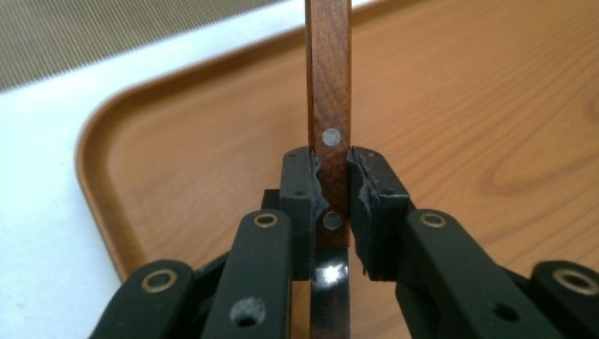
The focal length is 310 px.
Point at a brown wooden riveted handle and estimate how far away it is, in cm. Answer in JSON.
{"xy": [321, 117], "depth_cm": 9.5}
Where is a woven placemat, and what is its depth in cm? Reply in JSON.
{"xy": [61, 34], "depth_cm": 15.7}
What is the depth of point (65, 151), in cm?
13.9
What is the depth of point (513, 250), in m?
0.16
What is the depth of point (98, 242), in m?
0.13
